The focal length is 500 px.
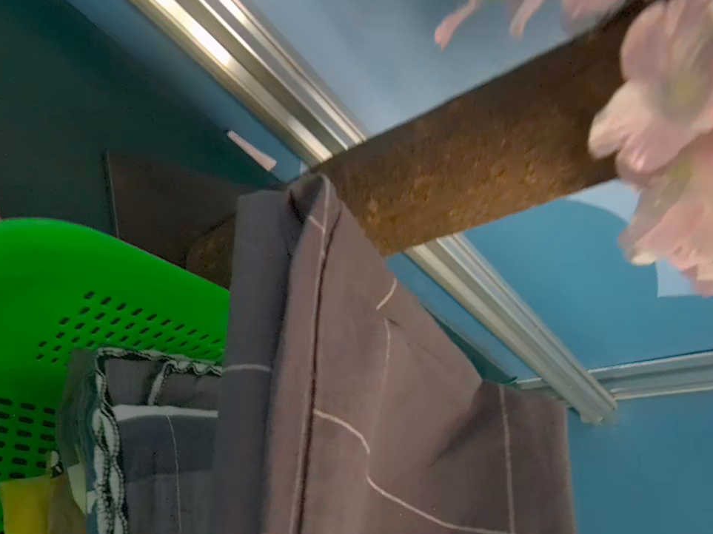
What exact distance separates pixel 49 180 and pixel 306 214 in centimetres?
20.4

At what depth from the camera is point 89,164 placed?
275 millimetres

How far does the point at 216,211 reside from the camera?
0.340m

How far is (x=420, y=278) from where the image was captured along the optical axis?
21.53 inches

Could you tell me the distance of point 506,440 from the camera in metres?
0.191

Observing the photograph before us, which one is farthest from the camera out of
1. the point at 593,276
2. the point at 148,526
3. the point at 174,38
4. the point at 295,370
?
the point at 593,276

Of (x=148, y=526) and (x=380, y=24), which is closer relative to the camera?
(x=148, y=526)

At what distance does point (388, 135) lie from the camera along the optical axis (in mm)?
232

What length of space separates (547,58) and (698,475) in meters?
0.638

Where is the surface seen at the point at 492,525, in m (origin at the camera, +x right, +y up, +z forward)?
(0.045, -0.082, 0.171)

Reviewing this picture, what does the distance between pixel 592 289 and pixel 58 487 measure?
1.789 feet

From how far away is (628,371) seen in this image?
723mm

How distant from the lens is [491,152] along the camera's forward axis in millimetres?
210

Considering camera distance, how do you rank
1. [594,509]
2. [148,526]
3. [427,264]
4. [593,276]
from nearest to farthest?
[148,526]
[427,264]
[593,276]
[594,509]

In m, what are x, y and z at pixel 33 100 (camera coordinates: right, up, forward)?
(-0.177, 0.087, 0.257)

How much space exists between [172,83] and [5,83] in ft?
0.367

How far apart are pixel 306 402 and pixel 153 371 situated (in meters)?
0.123

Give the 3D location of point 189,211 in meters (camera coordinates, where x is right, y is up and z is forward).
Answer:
(-0.111, 0.034, 0.321)

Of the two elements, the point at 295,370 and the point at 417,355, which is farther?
the point at 417,355

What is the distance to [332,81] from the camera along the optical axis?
1.201 ft

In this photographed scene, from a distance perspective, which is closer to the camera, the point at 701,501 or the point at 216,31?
the point at 216,31

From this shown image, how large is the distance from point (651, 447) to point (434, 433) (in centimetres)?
63.1

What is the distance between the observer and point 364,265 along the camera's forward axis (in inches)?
5.57
